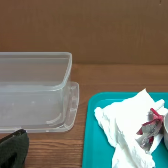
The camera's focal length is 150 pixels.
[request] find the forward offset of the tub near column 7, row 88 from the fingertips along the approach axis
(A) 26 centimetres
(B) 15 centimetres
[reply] B
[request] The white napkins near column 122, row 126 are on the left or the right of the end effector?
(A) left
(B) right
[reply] B
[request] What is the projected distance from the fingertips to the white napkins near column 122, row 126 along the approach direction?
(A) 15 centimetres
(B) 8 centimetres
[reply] A
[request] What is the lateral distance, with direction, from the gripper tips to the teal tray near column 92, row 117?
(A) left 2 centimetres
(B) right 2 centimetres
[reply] A
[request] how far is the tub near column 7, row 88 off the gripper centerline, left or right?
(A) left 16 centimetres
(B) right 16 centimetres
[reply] A
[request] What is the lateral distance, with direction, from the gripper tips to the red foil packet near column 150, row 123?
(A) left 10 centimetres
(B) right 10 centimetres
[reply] B
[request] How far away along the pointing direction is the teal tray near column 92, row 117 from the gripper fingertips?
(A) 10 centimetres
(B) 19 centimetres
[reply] B
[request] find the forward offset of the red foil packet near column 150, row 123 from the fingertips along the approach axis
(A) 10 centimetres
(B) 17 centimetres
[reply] B
